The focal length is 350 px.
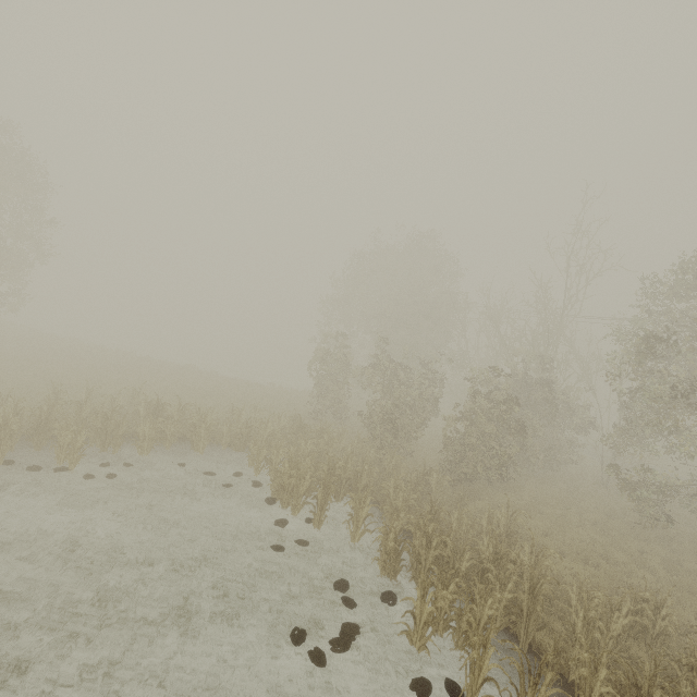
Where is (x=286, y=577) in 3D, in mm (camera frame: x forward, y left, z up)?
(9016, 1592, -5931)

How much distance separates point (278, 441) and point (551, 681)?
11474 mm

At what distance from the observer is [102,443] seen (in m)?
13.1

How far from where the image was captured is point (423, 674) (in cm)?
712

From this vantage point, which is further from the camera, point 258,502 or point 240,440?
point 240,440

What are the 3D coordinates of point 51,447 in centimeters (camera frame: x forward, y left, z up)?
(1155, 984, -327)

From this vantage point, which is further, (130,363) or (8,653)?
(130,363)

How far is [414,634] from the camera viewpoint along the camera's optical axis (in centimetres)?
752

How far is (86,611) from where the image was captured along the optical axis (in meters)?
6.98

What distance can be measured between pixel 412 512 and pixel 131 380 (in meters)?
19.8

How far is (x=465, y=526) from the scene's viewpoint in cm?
1066

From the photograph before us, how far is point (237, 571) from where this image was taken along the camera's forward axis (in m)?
8.88

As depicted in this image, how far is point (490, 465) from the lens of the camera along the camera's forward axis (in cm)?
1533

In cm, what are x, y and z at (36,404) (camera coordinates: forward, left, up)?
(1503, 1346, -242)

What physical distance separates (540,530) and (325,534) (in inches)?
341

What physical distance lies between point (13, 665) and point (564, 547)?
15.0 m

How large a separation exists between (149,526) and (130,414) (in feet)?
24.8

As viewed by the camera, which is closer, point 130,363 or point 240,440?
point 240,440

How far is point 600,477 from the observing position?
22.6 meters

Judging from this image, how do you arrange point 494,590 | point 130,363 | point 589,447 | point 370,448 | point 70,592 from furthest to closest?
point 589,447
point 130,363
point 370,448
point 494,590
point 70,592

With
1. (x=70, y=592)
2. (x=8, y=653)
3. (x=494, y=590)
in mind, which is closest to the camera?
(x=8, y=653)

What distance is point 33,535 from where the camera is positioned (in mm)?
8562
